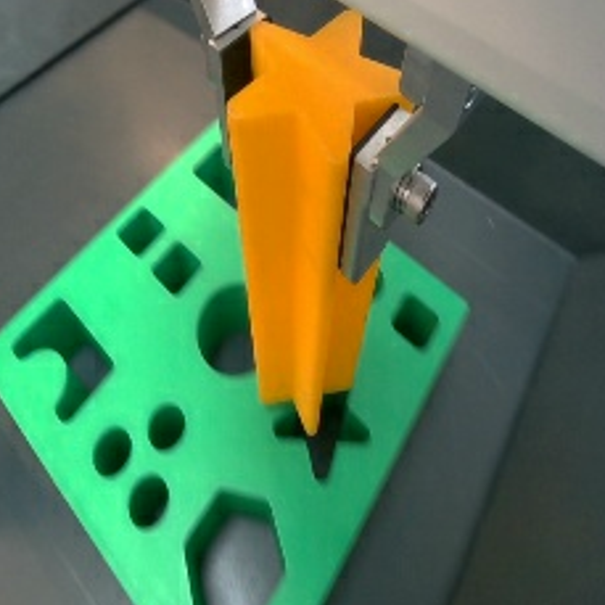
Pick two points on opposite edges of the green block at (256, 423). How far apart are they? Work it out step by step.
Physical span ≈ 23.2 cm
Edge pixels: (51, 285), (373, 502)
Span in pixels = √((373 - 51)² + (502 - 285)²) = 388 px
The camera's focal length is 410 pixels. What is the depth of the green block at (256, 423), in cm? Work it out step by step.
Depth = focal length · physical span / span in pixels = 410 · 23.2 / 388 = 24.5 cm
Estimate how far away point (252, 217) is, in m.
0.138
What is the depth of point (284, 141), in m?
0.121
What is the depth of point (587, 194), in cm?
32.8
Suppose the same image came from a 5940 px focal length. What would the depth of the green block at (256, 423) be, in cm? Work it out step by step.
Depth = focal length · physical span / span in pixels = 5940 · 23.2 / 388 = 355.2 cm
